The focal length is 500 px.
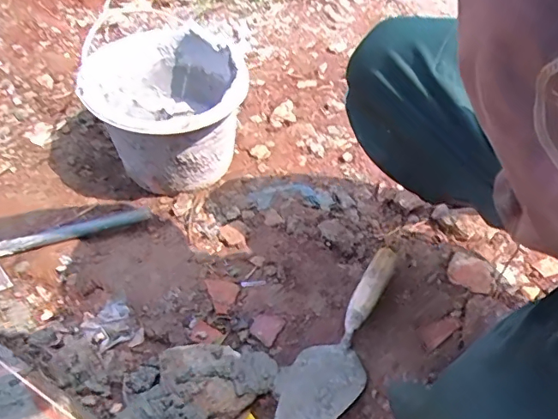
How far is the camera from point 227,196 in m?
0.857

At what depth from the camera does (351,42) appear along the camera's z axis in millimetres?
1189

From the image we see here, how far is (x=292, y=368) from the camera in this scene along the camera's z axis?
0.635 metres

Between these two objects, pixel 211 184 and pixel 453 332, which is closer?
pixel 453 332

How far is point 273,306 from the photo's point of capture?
27.99 inches

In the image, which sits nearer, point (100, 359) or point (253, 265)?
point (100, 359)

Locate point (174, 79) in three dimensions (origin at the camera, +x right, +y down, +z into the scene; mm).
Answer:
(-193, -239, 934)

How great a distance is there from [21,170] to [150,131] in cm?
34.1

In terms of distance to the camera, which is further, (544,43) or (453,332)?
(453,332)

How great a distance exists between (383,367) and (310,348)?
0.316 feet

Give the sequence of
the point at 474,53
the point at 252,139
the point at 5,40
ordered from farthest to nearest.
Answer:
the point at 5,40, the point at 252,139, the point at 474,53

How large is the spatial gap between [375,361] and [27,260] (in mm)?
543

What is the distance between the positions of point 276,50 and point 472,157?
29.89 inches

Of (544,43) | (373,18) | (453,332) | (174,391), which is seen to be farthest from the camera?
(373,18)

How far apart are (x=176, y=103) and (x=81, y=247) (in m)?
0.326

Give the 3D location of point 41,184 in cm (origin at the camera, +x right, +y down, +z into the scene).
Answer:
(-41.9, -4.5, 88.5)

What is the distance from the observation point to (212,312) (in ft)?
2.283

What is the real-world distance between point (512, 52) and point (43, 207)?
2.621ft

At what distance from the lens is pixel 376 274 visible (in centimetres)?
68.2

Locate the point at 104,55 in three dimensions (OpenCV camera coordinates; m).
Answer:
(-0.294, -0.258, 0.851)

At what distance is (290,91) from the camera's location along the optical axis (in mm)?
1077

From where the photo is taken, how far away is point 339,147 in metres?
0.943

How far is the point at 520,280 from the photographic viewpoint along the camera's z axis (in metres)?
0.746
